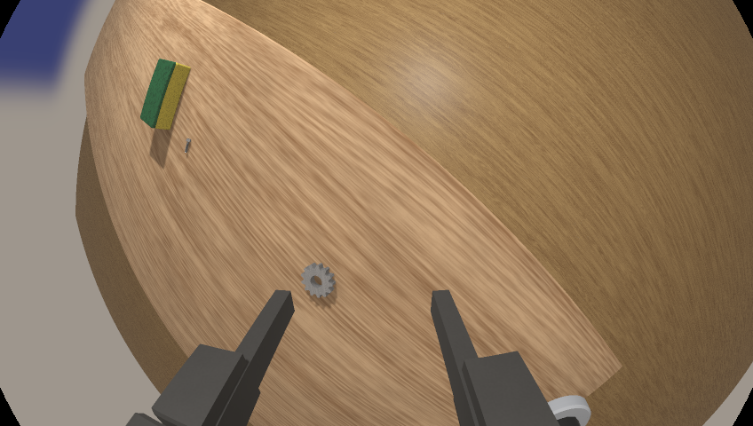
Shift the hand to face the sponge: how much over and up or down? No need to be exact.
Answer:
288 millimetres to the left / 164 millimetres up.
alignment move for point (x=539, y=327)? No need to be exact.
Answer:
158 millimetres to the right / 84 millimetres down.
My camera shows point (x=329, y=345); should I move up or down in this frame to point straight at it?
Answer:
Down.
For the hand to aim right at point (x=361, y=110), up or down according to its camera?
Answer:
Up.
